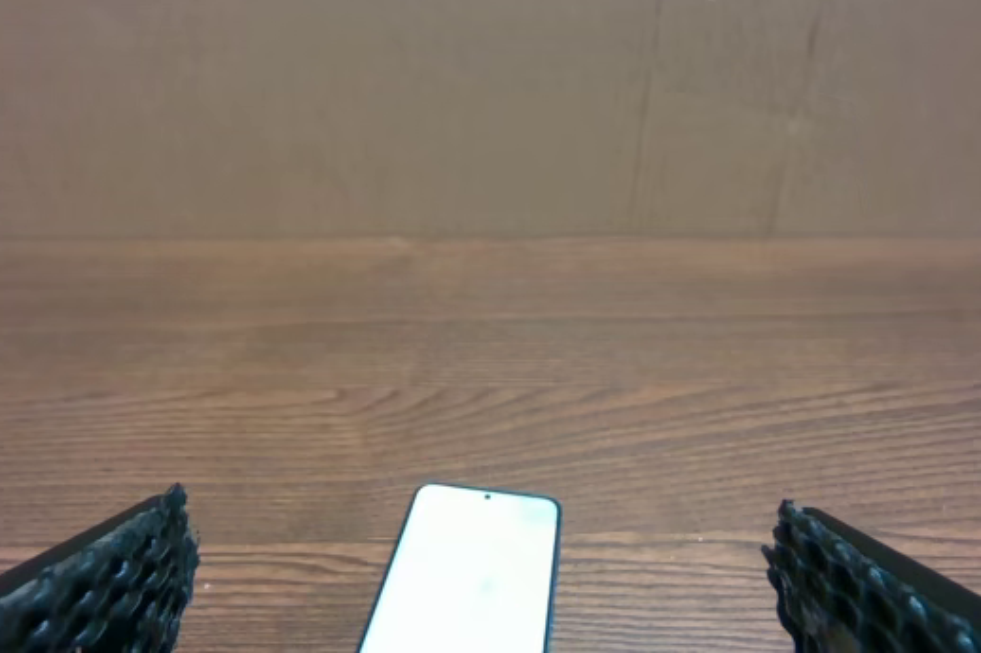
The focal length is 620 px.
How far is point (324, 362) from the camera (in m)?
0.432
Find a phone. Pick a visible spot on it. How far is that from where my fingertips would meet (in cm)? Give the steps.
Where the fingertips would meet: pixel (484, 531), depth ≈ 9.5 cm
Phone: pixel (464, 602), depth ≈ 26.1 cm
Ahead = object depth - fingertip depth = 26.1 - 9.5 = 16.6 cm
Right of the fingertips ≈ -1.0 cm
Down from the fingertips ≈ 9.0 cm
Straight-line distance = √(ahead² + right² + down²) = √(16.6² + (-1.0)² + 9.0²) = 18.9 cm
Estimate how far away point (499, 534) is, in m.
0.293
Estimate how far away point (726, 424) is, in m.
0.376
